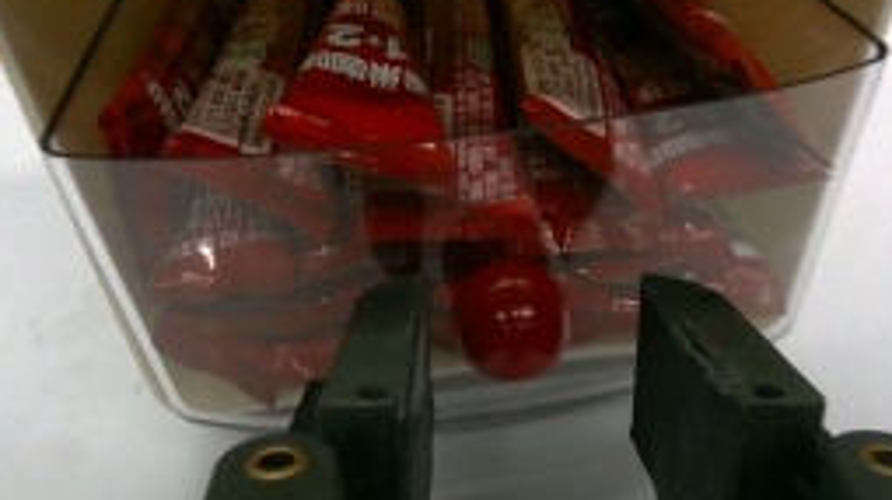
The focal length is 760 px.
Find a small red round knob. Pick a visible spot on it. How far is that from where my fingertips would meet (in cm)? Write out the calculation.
Where the fingertips would meet: at (540, 334), depth ≈ 11.4 cm
Small red round knob: at (508, 316), depth ≈ 8.9 cm
Forward = object depth − fingertip depth = 8.9 − 11.4 = -2.5 cm
Right of the fingertips ≈ -0.6 cm
Down from the fingertips ≈ -0.4 cm
Straight-line distance = √(forward² + right² + down²) = √((-2.5)² + (-0.6)² + (-0.4)²) = 2.6 cm
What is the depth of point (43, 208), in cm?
23.2
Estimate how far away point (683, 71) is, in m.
0.109
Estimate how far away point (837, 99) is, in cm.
12.0
